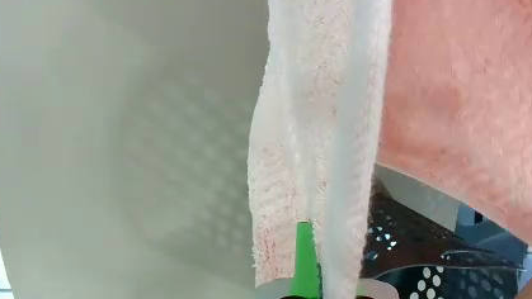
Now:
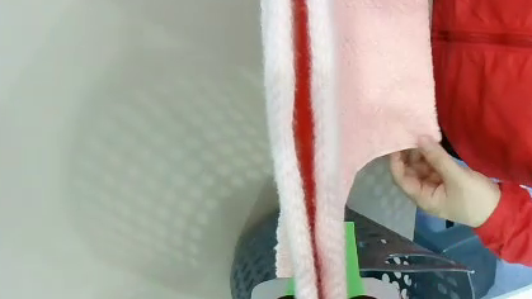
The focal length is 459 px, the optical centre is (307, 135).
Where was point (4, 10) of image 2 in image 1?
out of view
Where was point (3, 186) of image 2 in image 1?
[43, 167]
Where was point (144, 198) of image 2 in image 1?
[189, 182]
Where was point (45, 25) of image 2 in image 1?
[94, 4]
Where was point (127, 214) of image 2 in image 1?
[171, 199]
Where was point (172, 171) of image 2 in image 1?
[219, 156]
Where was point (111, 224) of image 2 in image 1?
[154, 208]
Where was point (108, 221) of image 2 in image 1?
[151, 204]
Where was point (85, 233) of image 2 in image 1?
[127, 216]
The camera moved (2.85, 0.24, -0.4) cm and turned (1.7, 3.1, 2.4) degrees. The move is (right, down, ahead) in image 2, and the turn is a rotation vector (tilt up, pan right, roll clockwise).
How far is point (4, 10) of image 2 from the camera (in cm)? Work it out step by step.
Same point in image 1: out of view, so can't triangulate
Depth by eye ≈ 39.1 cm
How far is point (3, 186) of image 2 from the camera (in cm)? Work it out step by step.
Same point in image 1: (43, 167)
Lens distortion: too large to triangulate
Depth by eye ≈ 42.9 cm
